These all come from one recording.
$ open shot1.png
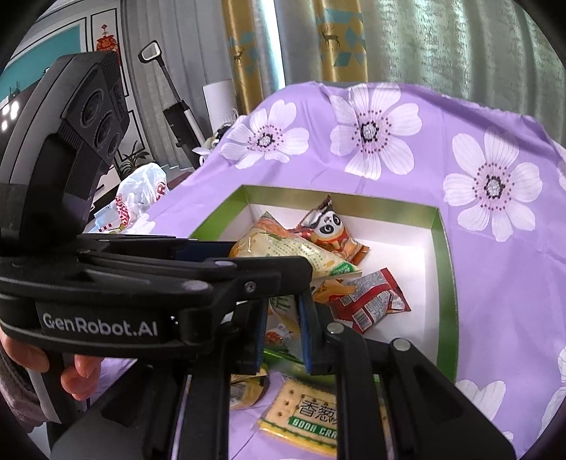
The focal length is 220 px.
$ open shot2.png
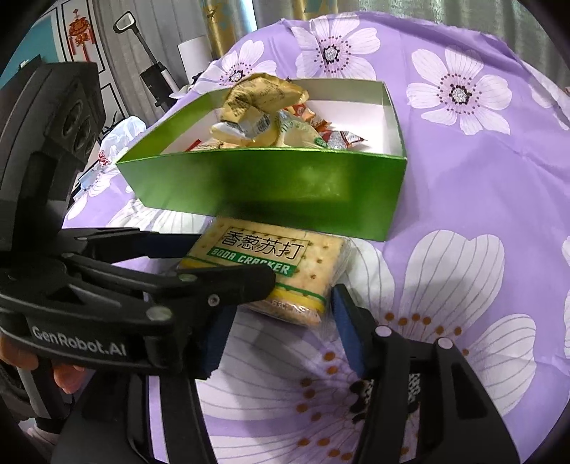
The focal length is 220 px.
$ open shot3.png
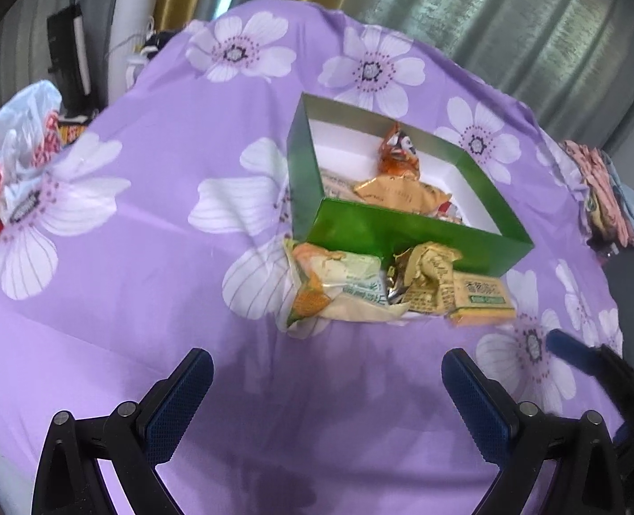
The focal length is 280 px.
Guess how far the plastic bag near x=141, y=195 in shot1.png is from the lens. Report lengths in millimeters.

Approx. 675mm.

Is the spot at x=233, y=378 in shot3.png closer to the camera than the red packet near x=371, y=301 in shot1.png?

Yes.

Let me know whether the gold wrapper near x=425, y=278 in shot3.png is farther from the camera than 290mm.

No.

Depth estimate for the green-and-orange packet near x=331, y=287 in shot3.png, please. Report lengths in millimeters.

Approx. 173mm.

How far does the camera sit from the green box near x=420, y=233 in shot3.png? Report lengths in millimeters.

Approx. 205mm.

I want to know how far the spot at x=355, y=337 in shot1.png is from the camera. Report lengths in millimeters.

Approx. 69mm.

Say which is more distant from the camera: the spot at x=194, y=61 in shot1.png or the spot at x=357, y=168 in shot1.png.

The spot at x=194, y=61 in shot1.png.

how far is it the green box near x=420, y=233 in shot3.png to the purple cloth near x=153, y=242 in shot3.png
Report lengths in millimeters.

Approx. 207mm.

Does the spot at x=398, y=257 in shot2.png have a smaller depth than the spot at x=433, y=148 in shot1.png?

Yes.

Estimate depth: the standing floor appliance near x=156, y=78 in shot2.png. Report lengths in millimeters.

Approx. 887mm.

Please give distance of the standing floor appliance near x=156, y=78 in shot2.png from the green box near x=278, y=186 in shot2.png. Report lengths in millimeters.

Approx. 1395mm.

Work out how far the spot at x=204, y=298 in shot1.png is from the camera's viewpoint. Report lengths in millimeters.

Approx. 44mm.

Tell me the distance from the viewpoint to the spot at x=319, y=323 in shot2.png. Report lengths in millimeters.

Approx. 104mm.

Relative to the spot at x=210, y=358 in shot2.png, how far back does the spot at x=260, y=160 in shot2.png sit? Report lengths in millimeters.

Approx. 60mm.

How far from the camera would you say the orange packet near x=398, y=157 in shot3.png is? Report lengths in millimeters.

Approx. 291mm.

